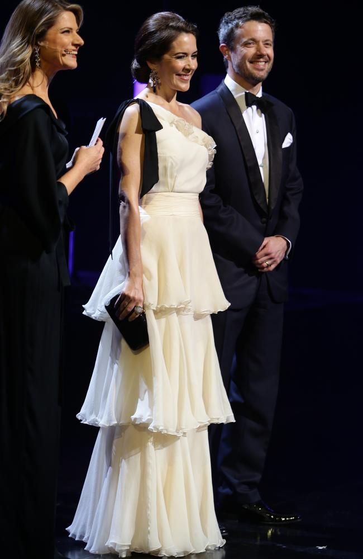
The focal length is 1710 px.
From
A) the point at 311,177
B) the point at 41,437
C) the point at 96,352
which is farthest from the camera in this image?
the point at 311,177

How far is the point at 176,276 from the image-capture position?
5.90 metres

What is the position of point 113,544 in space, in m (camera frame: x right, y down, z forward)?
(-0.23, 0.89, 5.78)

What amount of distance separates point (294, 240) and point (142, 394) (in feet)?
4.98

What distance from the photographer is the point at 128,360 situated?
5.96 meters

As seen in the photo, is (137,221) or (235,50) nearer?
(137,221)

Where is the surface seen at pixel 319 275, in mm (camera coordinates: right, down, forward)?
(1598, -42, 19859)

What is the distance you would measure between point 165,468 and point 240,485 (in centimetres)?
103

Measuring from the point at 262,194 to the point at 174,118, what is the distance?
94 centimetres

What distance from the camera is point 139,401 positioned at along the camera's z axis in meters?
5.87

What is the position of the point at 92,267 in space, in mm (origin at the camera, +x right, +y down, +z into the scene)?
(-1129, -152, 21687)

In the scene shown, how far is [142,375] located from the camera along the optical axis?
592cm

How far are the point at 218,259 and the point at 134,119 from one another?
1.20 meters

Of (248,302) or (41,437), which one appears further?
(248,302)

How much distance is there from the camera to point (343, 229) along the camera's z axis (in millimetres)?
19437

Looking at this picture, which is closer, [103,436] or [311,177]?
[103,436]

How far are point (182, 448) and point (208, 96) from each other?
5.73 ft

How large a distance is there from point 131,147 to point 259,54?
1.18 meters

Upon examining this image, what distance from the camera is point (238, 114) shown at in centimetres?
689

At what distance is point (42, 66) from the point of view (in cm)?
514

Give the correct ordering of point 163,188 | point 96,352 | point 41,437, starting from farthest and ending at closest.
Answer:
point 96,352 > point 163,188 > point 41,437

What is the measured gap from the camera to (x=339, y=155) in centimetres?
1906

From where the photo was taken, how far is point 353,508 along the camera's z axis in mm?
6852
